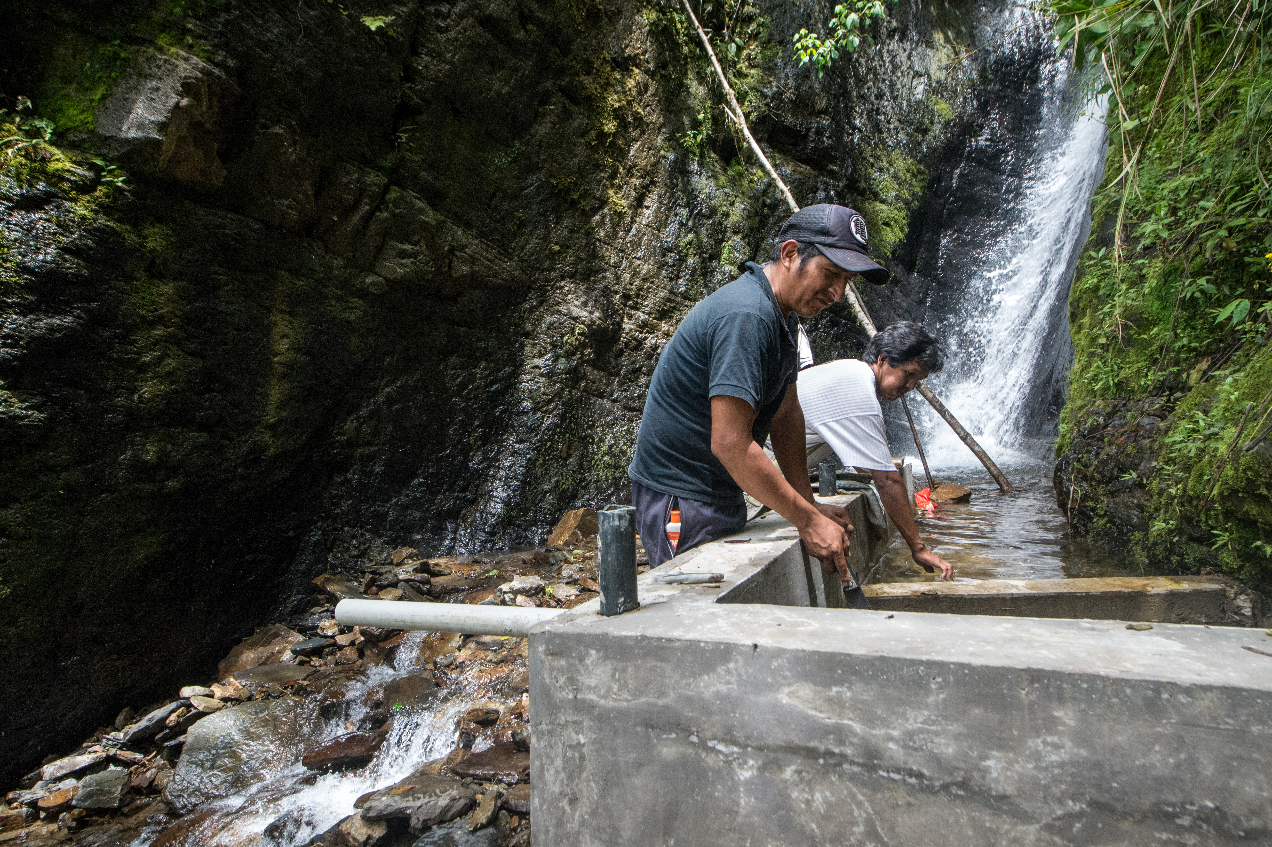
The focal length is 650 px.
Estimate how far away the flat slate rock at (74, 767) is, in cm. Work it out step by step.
Edges: (41, 776), (106, 752)
Real span ≈ 36.3 cm
Span in pixels = √((106 - 41)² + (776 - 752)²) = 69 px
Distance from the camera = focal length × real span / span in pixels = 650 × 36.3 / 69 = 342.0 cm
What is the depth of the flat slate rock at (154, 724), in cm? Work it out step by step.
Edges: (122, 739), (186, 702)
Real span ≈ 41.4 cm
Span in pixels = √((186 - 122)² + (739 - 702)²) = 74 px
Distance from the camera = focal length × real span / span in pixels = 650 × 41.4 / 74 = 363.6 cm
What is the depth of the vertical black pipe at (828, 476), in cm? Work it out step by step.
Edges: (827, 460), (829, 496)
Real span ≈ 23.0 cm
Span in pixels = √((829 - 827)² + (496 - 460)²) = 36 px
Distance from the camera = focal length × real span / span in pixels = 650 × 23.0 / 36 = 415.3 cm
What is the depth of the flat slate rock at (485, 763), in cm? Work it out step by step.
Edges: (452, 766), (528, 776)
Real span ≈ 33.9 cm
Span in pixels = √((528 - 452)² + (776 - 766)²) = 77 px
Distance from the camera = focal length × real span / span in pixels = 650 × 33.9 / 77 = 286.2 cm
